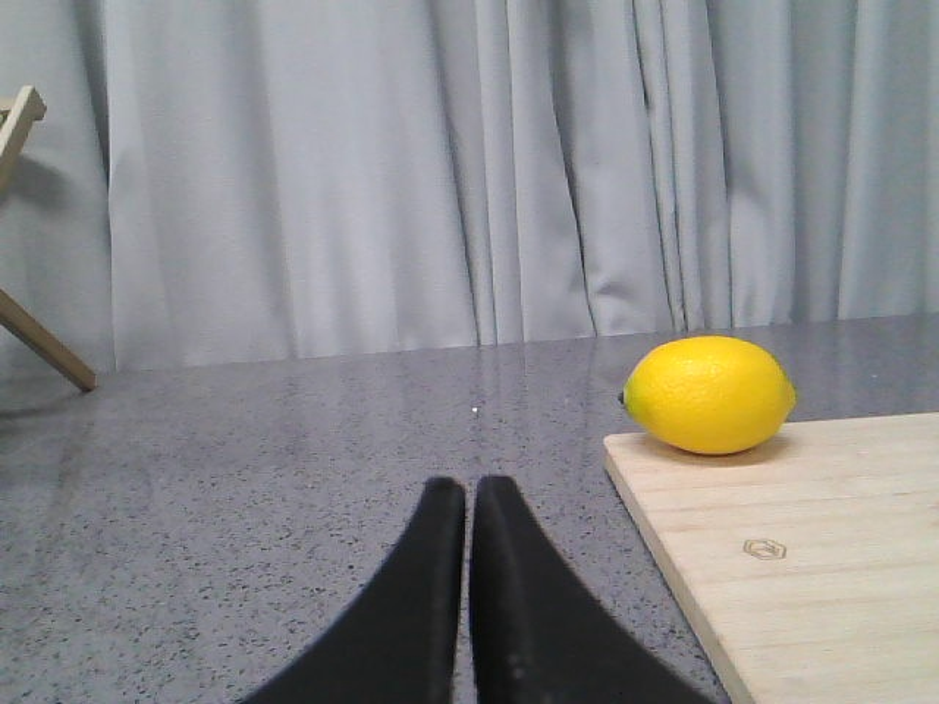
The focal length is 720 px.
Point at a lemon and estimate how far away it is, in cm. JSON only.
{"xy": [707, 393], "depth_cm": 37.8}
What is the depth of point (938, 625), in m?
0.253
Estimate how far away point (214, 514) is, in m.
0.416
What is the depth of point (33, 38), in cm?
66.8
